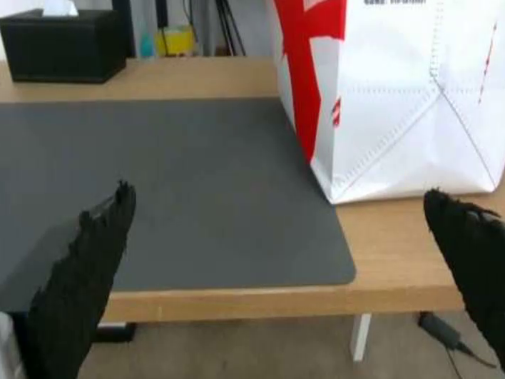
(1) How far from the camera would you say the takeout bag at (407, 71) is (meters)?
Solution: about 0.341 meters
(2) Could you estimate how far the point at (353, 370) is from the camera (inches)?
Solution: about 48.1 inches
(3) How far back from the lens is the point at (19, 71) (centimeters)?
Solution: about 70.9 centimeters
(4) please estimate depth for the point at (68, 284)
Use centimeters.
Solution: about 8.4 centimeters
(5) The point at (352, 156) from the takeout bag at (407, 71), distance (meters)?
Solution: about 0.080 meters
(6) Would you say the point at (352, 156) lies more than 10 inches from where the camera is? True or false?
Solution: true
